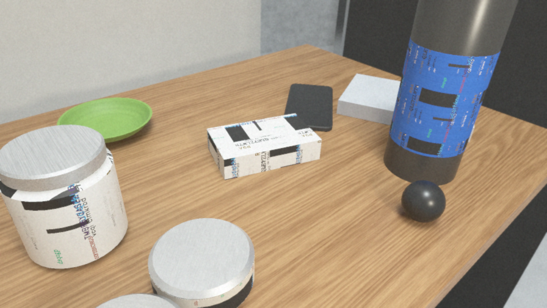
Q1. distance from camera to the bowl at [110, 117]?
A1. ~559 mm

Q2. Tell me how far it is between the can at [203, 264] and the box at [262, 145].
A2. ~188 mm

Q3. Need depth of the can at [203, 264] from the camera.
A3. ~301 mm

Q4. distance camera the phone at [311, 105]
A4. ~602 mm

